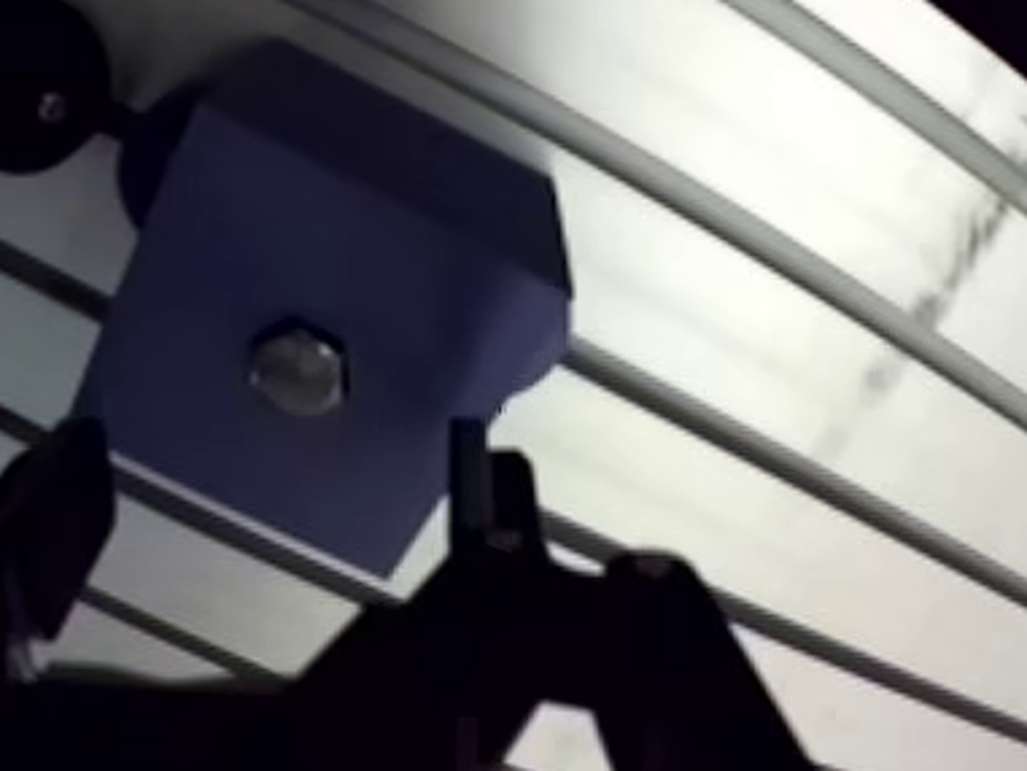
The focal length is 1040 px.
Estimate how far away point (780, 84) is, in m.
0.23
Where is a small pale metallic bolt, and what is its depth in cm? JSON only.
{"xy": [295, 359], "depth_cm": 18.7}
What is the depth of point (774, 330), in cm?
26.0
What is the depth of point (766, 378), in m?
0.27
